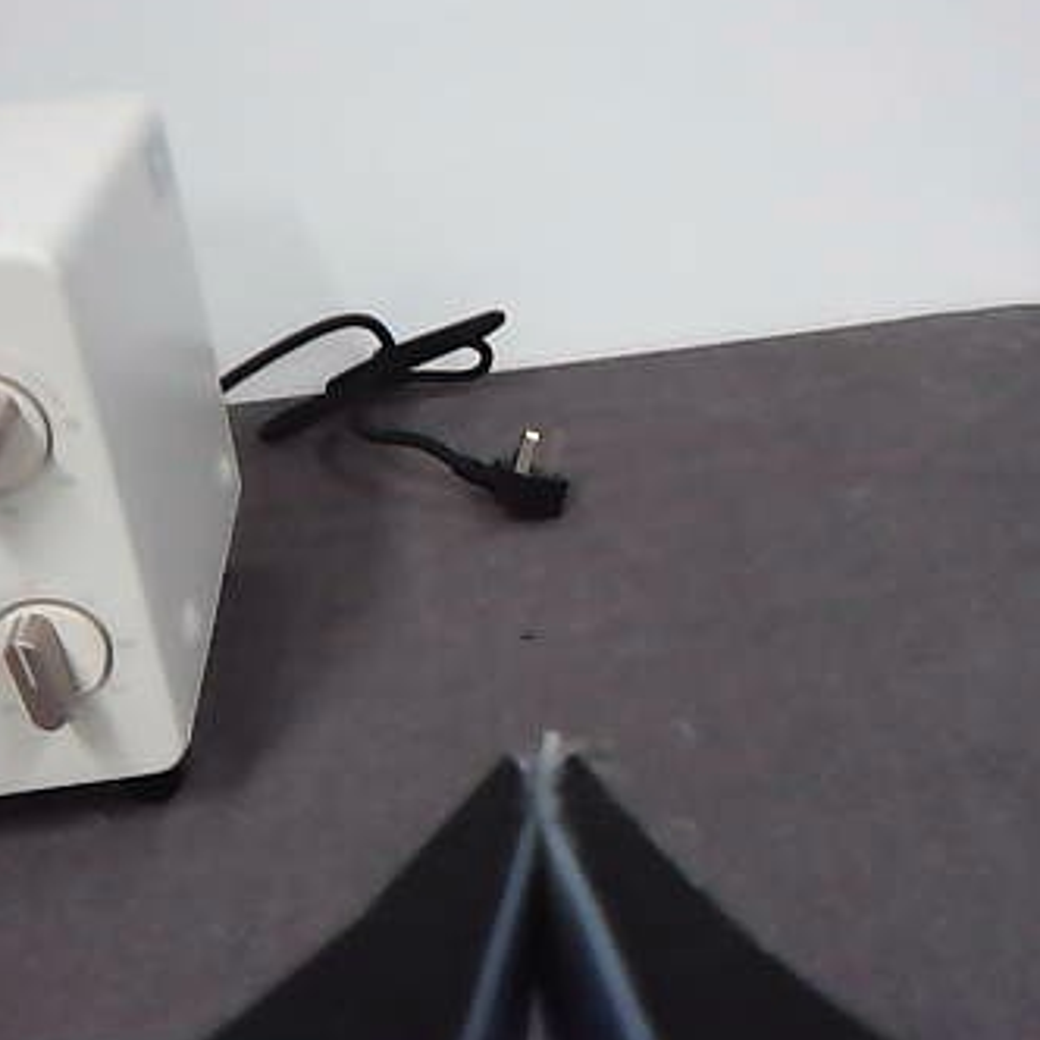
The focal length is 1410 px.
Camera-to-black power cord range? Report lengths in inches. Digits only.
25.4

